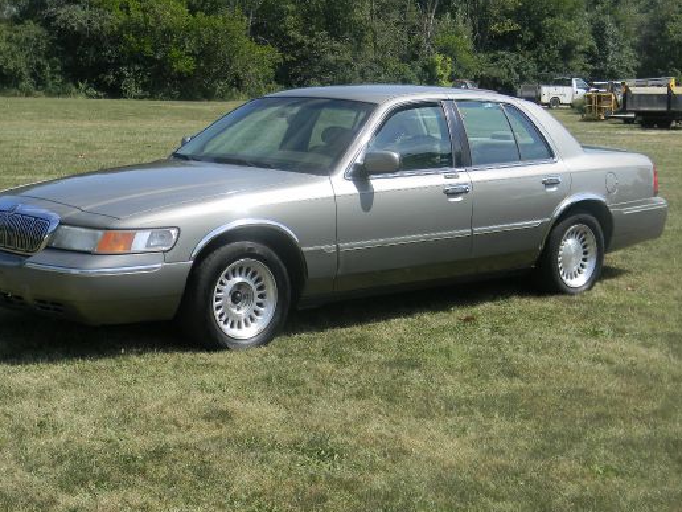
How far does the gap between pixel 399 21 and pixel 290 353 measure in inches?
2553

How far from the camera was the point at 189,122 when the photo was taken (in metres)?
34.5

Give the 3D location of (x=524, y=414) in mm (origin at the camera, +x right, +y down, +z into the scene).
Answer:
(880, 762, 5591)

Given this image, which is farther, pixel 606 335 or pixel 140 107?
pixel 140 107

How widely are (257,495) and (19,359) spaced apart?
7.69 ft

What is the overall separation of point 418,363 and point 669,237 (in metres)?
5.77

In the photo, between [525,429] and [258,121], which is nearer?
[525,429]

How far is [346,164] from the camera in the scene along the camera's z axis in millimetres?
7179

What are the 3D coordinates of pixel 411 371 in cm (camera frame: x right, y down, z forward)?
(39, 63, 635)

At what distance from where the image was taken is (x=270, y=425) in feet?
17.4

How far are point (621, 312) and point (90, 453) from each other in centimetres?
439

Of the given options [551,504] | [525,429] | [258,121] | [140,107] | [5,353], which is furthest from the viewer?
[140,107]

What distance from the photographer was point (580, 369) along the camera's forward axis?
647 centimetres

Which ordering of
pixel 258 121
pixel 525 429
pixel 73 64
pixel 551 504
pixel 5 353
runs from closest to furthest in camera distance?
pixel 551 504
pixel 525 429
pixel 5 353
pixel 258 121
pixel 73 64

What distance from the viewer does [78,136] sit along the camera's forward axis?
79.4 ft

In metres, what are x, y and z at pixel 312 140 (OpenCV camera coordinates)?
(-0.18, -0.74, 7.47)

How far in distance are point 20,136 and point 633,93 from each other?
18.4m

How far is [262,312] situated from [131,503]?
2563mm

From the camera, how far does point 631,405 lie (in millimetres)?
5801

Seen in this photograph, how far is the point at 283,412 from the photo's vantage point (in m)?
5.52

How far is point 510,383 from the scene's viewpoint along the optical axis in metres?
6.17

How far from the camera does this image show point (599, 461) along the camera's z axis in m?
4.94

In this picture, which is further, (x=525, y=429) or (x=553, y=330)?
(x=553, y=330)
